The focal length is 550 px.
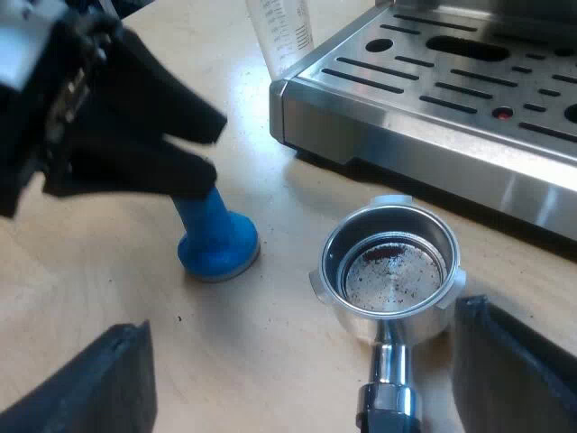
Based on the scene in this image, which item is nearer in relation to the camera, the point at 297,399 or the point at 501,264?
the point at 297,399

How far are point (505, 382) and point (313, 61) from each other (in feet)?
1.072

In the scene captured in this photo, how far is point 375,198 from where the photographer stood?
25.7cm

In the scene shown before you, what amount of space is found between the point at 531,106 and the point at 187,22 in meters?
0.454

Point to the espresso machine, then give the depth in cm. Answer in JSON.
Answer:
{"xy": [433, 98], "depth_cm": 32.3}

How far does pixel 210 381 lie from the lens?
0.939 ft

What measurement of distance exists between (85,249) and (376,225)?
8.91 inches

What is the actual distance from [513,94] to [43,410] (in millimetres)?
296

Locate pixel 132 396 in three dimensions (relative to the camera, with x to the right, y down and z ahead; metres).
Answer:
(-0.029, 0.030, 0.098)

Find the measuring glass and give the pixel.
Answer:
[281,32]

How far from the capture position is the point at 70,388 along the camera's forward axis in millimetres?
79

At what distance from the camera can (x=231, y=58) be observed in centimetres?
54.7

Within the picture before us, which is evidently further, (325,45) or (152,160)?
(325,45)

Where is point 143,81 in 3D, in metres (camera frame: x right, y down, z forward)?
(-0.071, -0.067, 0.257)

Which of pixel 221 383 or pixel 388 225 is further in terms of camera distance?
pixel 221 383

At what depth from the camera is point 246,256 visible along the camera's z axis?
0.331 metres

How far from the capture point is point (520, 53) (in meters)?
0.334

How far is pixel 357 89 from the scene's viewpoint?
34.6 centimetres

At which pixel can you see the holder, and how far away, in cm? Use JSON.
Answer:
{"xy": [356, 323], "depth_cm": 23.0}

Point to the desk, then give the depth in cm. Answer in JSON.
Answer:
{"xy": [100, 271], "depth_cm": 36.5}

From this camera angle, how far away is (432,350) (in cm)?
27.0
